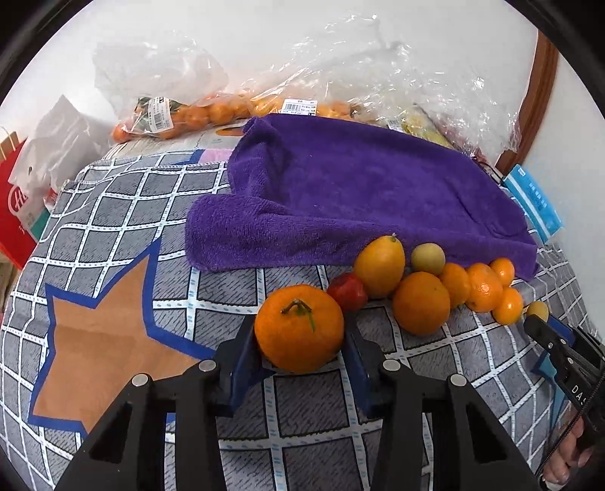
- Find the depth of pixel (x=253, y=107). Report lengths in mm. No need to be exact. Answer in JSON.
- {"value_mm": 312}
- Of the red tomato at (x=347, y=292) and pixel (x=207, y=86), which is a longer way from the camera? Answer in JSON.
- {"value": "pixel (x=207, y=86)"}
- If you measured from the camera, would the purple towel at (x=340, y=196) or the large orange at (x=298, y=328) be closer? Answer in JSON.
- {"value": "large orange"}
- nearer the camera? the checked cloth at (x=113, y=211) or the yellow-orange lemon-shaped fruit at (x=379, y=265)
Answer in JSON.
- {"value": "yellow-orange lemon-shaped fruit"}
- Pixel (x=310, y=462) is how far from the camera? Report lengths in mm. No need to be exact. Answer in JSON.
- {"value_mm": 81}
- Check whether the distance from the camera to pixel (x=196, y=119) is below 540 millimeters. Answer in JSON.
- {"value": true}
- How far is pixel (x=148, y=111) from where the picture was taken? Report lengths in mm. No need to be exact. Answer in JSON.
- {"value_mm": 219}
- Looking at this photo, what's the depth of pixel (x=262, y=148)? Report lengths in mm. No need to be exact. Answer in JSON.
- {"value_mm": 186}
